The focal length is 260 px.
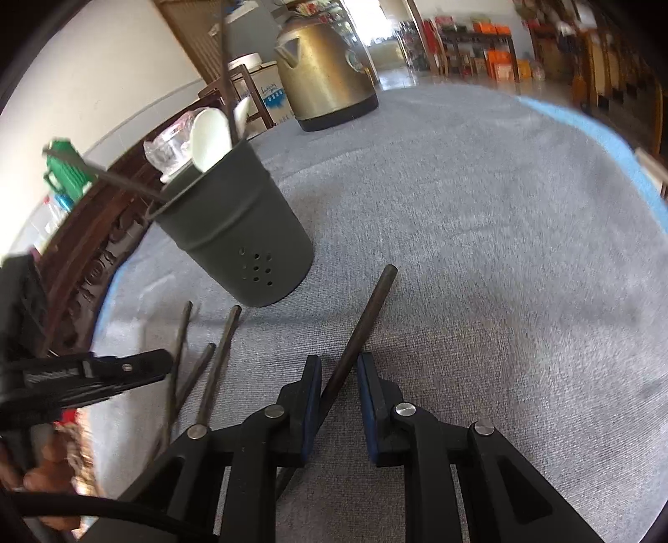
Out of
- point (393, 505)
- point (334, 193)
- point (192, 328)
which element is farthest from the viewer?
point (334, 193)

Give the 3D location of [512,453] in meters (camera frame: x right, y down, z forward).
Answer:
(0.052, 0.047, 0.052)

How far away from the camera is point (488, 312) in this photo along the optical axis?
0.119 metres

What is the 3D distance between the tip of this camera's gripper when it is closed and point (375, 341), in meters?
0.023

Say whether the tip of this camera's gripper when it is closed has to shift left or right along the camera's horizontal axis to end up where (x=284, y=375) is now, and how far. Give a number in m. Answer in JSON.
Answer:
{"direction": "left", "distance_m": 0.032}

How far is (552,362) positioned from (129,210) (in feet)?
2.325

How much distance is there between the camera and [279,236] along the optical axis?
15.2cm

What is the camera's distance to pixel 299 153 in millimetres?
325

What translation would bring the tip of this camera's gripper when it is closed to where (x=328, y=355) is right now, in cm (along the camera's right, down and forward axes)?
(-0.6, -0.2, 1.1)

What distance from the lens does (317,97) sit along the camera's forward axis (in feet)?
1.027

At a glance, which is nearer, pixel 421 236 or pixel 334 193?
pixel 421 236

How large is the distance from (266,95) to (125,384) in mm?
1996

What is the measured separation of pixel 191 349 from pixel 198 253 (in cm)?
9.3

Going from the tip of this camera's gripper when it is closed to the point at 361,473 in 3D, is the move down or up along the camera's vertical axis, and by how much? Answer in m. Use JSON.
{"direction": "down", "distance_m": 0.047}

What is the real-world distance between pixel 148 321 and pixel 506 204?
0.367 meters

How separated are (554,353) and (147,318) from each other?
366 mm

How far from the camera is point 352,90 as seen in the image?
0.313 metres

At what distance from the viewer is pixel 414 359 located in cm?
12.2

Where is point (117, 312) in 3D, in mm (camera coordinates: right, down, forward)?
(-354, 30, 300)

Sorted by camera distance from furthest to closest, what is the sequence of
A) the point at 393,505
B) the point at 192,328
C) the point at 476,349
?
the point at 192,328 > the point at 476,349 > the point at 393,505

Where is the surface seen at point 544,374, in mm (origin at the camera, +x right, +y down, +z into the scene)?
(99, 39, 89)

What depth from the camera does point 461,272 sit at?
138mm

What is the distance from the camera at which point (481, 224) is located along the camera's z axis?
0.493 ft

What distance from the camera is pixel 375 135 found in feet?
0.922

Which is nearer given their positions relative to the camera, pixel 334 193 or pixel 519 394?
pixel 519 394

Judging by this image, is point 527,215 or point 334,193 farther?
point 334,193

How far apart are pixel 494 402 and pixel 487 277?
71 millimetres
